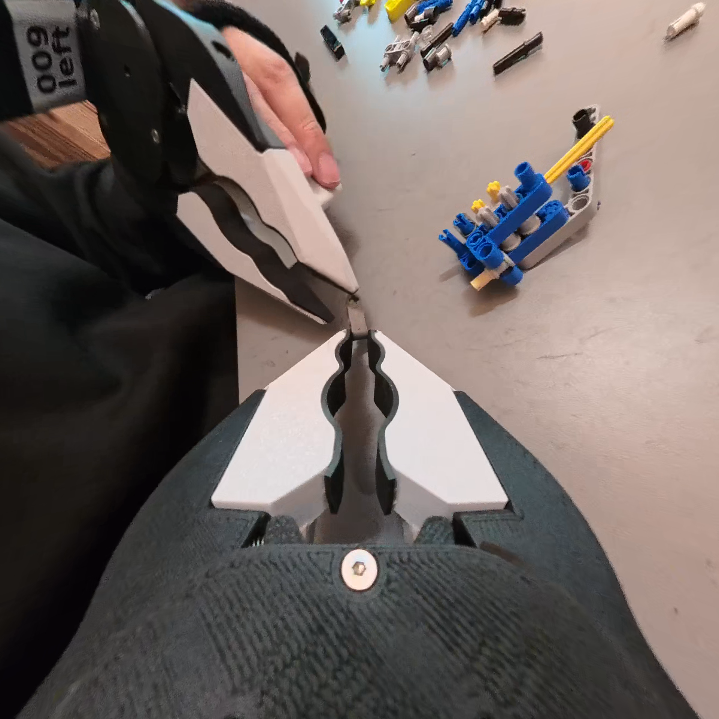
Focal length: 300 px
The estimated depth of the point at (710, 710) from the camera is 7.6 centimeters.
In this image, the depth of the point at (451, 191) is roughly 16.4 centimeters.
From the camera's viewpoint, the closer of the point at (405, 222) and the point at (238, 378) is the point at (405, 222).
